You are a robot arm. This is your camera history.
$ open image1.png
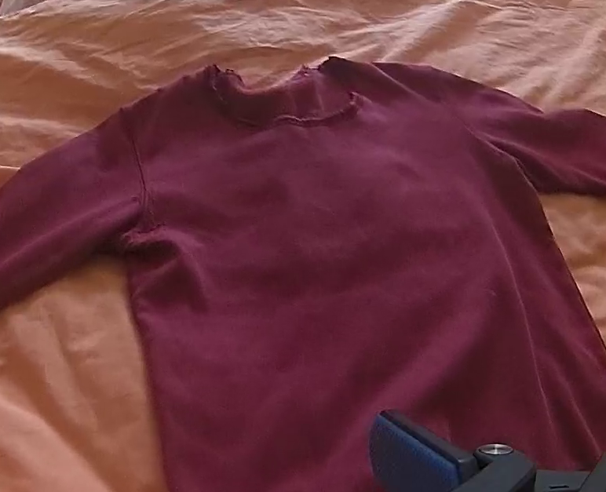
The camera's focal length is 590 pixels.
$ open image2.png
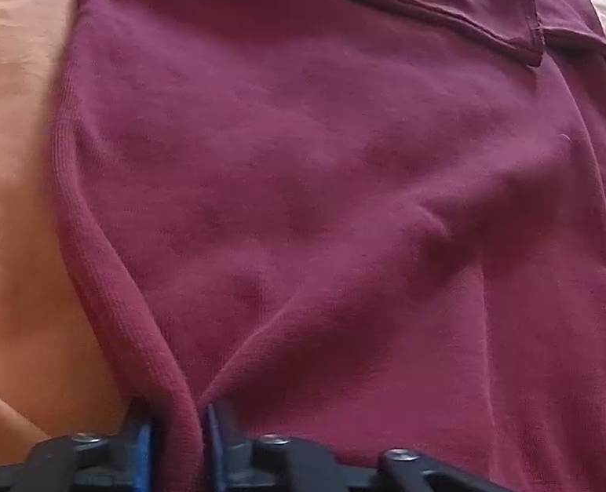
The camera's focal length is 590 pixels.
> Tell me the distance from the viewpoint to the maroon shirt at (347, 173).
Estimated at 26.0 cm.
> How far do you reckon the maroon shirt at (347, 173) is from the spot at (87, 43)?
13.0 cm
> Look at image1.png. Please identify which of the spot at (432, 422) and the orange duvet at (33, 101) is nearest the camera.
The spot at (432, 422), I think.
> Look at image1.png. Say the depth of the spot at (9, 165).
Close to 52.0 cm.
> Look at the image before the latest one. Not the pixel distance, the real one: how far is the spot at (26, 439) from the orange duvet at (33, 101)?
It's about 37.5 cm.
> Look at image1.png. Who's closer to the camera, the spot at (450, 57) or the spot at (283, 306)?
Looks like the spot at (283, 306).
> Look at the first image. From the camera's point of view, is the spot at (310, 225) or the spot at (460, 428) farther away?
The spot at (310, 225) is more distant.
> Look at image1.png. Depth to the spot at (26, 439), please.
That's 35.6 cm.
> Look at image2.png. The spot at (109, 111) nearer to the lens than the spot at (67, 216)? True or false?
False.
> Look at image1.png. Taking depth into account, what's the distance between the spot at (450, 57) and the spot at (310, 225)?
Roughly 36.6 cm.
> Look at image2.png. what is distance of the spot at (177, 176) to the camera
The camera is 22.1 cm from the spot at (177, 176).
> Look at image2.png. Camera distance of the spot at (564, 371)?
24.6 cm from the camera.
